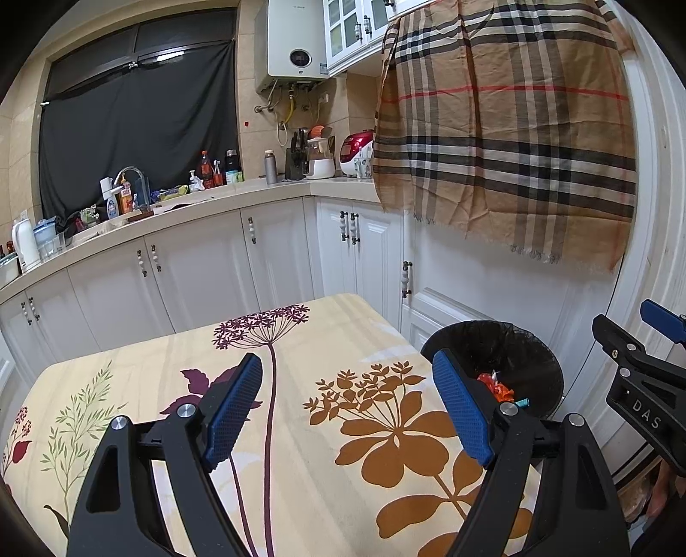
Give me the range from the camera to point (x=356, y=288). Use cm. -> Somewhere near 108.6 cm.
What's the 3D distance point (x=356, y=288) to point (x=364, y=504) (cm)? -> 94.2 cm or so.
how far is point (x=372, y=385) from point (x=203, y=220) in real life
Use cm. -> roughly 97.6 cm
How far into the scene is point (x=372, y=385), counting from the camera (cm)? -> 28.2 cm from the camera.
